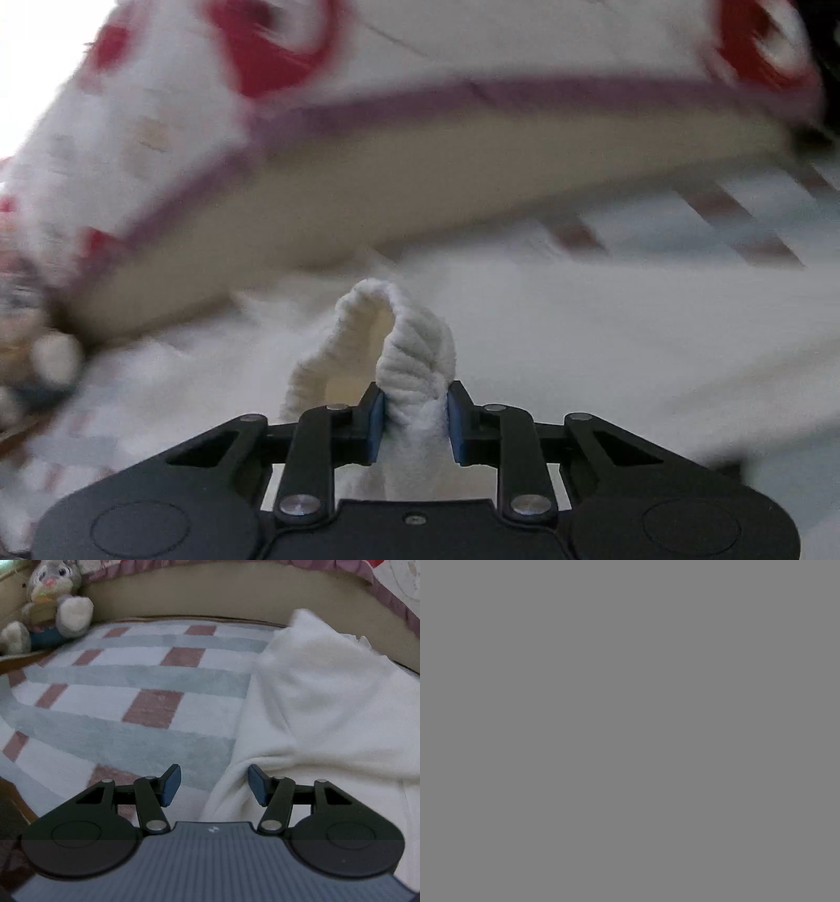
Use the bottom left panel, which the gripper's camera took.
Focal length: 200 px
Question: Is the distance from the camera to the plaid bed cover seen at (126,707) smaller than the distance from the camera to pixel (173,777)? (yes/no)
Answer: No

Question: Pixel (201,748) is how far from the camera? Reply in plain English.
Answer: Roughly 216 millimeters from the viewpoint.

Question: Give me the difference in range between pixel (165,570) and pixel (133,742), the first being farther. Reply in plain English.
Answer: Just about 208 millimeters.

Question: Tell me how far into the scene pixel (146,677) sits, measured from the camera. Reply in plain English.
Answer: It's roughly 299 millimeters from the lens.

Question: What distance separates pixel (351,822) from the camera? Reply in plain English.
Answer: It's roughly 53 millimeters from the lens.

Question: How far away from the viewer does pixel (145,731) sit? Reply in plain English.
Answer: Roughly 229 millimeters.

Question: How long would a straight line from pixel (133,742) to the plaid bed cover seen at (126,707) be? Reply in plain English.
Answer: 64 millimeters

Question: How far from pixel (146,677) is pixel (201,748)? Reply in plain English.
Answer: Roughly 161 millimeters.

